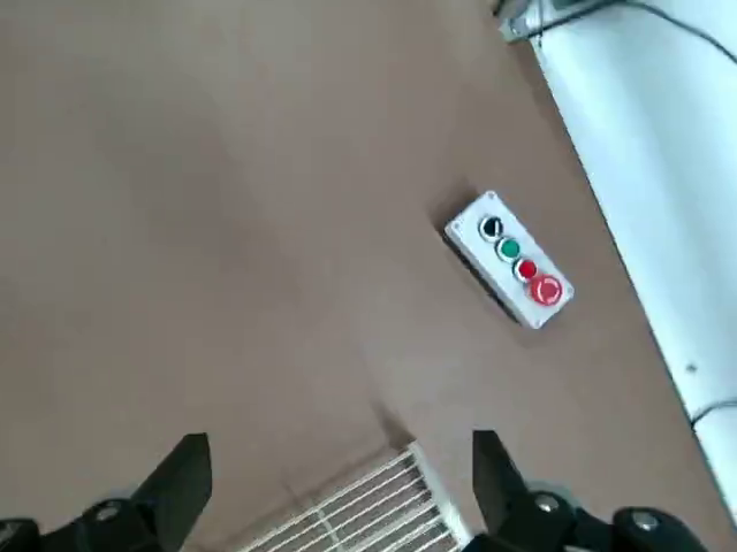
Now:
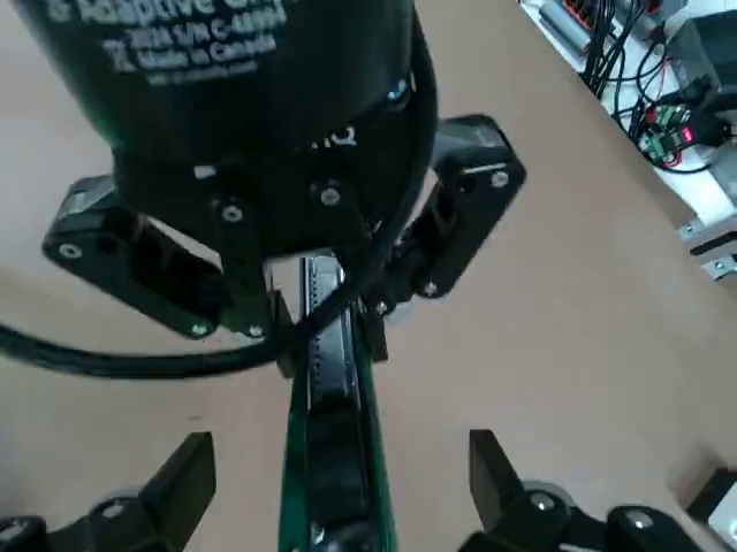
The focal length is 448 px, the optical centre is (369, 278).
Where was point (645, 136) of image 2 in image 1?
out of view
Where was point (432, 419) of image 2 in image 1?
[235, 134]
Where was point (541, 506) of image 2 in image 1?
on the gripper
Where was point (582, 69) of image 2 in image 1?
out of view
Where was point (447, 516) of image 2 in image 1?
[236, 218]
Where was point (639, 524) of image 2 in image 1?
on the gripper
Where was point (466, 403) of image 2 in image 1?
[270, 125]
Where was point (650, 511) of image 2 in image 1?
on the gripper
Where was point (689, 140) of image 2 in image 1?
out of view
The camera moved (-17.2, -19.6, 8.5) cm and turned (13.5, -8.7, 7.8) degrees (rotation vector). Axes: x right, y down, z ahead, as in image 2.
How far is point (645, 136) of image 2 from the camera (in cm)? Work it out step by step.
Same point in image 1: out of view, so can't triangulate
Depth ≈ 61.1 cm
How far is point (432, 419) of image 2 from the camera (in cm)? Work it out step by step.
Same point in image 1: (235, 134)
Lens distortion: small
Without the rotation = (235, 134) rotated by (-13.5, 8.7, -7.8) degrees = (300, 260)
Disparity in y = 260 - 419 = -159 px
Pixels from centre = 260 - 278 = -18 px
Depth = (focal length * move down - pixels from centre * move ahead) / disparity = (448 * (-19.6) - (-18) * 8.5) / (-159) = (-8780.8 - (-153)) / (-159) = -8627.8 / (-159) = 54.3 cm
